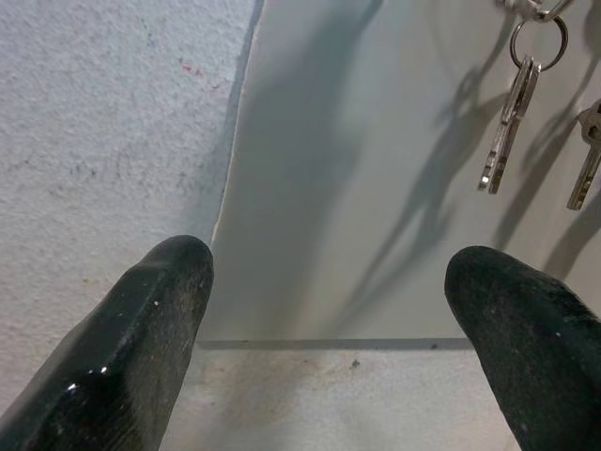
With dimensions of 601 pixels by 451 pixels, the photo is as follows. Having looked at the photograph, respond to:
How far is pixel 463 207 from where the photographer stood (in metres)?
0.202

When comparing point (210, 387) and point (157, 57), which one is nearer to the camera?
point (157, 57)

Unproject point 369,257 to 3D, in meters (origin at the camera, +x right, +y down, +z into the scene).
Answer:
(0.032, 0.017, 0.194)

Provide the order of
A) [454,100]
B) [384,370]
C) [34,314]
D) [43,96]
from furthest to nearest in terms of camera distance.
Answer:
[384,370] > [454,100] > [34,314] > [43,96]

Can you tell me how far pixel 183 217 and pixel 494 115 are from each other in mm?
155

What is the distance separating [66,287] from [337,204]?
11.7cm

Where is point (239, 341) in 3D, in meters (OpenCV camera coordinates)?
(-0.033, 0.058, 0.188)

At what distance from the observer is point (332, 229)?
179 millimetres

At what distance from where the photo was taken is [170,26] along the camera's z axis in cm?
12.9

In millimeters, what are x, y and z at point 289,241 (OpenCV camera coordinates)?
(-7, 7, 173)

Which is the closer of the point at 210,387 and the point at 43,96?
the point at 43,96

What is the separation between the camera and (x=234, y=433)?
0.211m

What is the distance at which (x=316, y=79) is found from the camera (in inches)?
5.92

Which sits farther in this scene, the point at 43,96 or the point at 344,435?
the point at 344,435

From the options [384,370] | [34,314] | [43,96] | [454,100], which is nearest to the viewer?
[43,96]

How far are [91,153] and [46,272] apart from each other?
50 mm

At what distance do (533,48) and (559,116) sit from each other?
0.146 ft

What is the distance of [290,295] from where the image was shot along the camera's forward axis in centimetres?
18.6

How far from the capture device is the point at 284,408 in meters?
0.217

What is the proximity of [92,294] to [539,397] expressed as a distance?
0.154 metres

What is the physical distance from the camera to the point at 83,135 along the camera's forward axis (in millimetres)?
131

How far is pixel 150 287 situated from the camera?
7.0 cm

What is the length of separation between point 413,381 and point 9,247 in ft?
0.767
